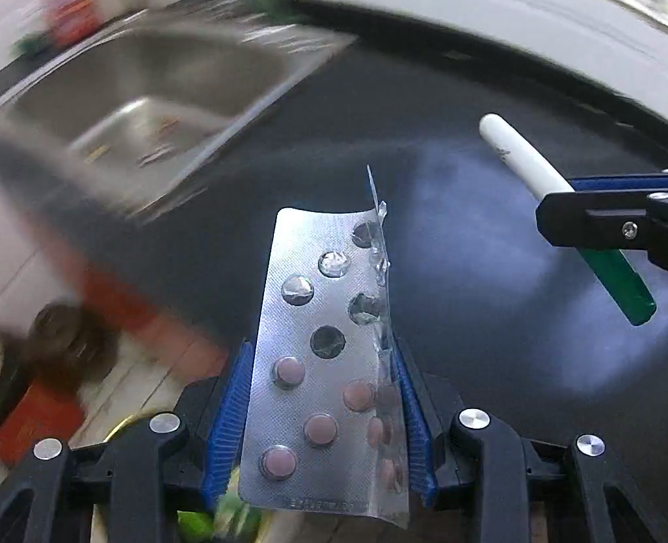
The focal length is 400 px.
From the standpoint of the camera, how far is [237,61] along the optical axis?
0.54 m

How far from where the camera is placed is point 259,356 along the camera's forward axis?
0.12 meters

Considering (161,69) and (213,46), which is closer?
(213,46)

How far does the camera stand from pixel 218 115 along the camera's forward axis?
0.65 m

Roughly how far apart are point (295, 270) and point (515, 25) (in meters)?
0.53

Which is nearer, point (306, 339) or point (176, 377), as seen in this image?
point (306, 339)

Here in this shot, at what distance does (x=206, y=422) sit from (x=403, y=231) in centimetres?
25.5

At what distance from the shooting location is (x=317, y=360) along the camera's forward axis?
0.12 metres

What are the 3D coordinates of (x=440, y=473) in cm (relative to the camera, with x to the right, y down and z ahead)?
(2.1, 4.0, 6.9)

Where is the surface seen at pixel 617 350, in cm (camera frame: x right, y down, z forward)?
(22.5, 6.6, 25.5)

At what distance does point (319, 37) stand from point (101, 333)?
88.6 centimetres

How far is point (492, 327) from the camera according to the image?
0.873ft

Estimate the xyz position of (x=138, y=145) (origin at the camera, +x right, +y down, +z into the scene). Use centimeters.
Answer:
(-36.3, -23.2, 65.5)

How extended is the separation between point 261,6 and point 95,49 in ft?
1.05

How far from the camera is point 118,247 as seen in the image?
29.2cm

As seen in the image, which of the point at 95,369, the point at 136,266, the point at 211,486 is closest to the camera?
the point at 211,486

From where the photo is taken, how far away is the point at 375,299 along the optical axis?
0.13 m

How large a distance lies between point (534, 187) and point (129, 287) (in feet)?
0.89

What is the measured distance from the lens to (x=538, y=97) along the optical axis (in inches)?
18.00

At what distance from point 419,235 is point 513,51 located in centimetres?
36.7

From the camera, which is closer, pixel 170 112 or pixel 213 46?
pixel 213 46

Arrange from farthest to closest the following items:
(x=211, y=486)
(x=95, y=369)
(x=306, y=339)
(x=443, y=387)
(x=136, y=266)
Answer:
(x=95, y=369)
(x=136, y=266)
(x=306, y=339)
(x=443, y=387)
(x=211, y=486)

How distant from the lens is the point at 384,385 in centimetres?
11.4
